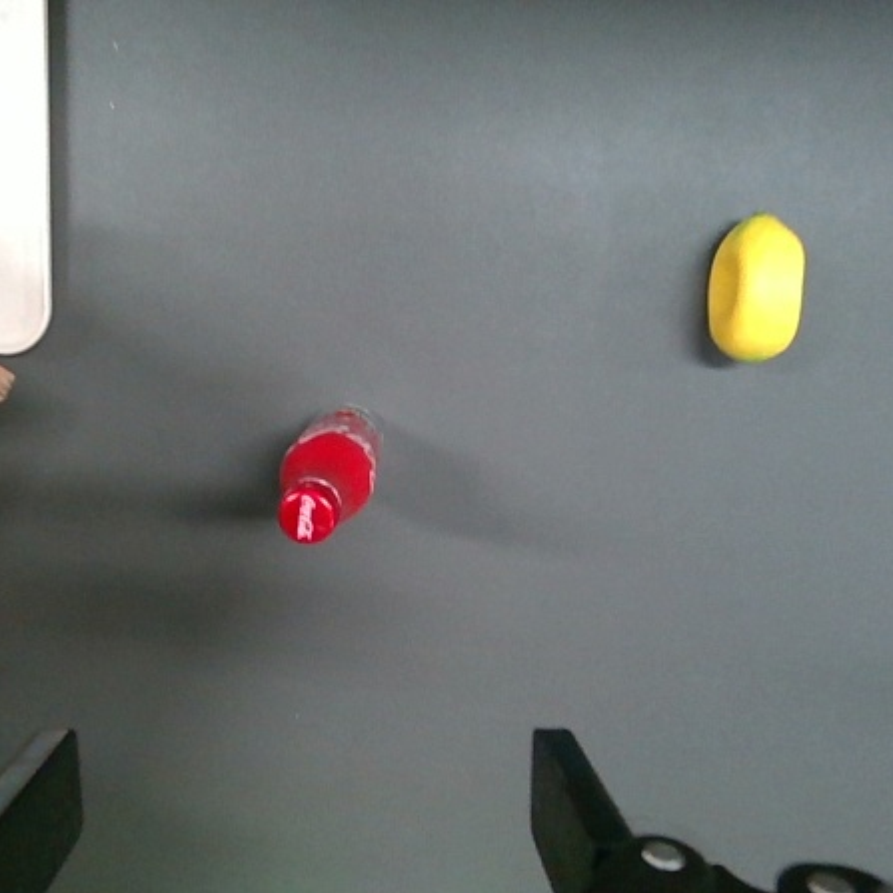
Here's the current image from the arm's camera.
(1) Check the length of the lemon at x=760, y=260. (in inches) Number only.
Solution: 3
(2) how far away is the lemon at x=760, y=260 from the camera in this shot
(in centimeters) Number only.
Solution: 45
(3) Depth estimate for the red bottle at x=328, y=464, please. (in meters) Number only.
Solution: 0.40
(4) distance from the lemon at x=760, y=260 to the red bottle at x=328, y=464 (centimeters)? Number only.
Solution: 29
